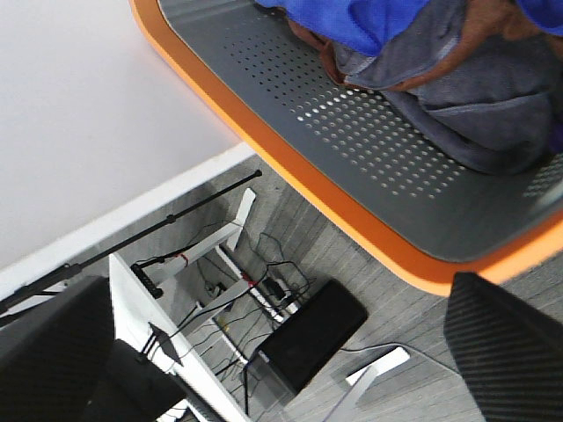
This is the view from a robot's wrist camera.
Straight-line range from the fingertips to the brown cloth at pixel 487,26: 29.2 cm.
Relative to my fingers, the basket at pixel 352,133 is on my right.
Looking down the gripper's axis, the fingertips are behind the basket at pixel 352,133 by 27.2 cm.
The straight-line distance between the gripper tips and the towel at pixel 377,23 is 29.4 cm.
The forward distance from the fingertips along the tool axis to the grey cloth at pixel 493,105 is 22.2 cm.
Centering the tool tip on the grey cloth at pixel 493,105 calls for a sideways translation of 16.1 cm right.
